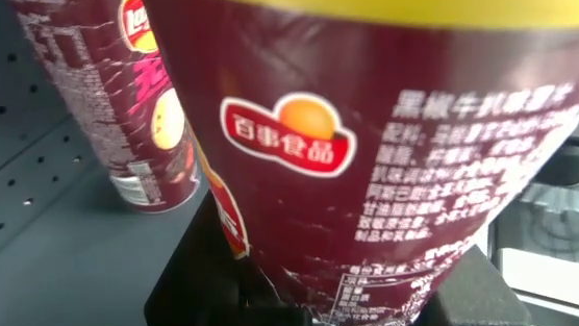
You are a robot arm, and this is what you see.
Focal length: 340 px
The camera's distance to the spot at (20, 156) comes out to 23.6 centimeters.
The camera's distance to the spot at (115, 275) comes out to 23.6 centimeters.
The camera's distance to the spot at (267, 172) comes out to 5.0 centimeters.
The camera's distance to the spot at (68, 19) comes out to 15.0 centimeters.
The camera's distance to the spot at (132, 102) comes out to 19.2 centimeters.
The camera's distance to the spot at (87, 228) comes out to 26.0 centimeters.
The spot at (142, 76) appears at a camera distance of 18.5 centimeters.
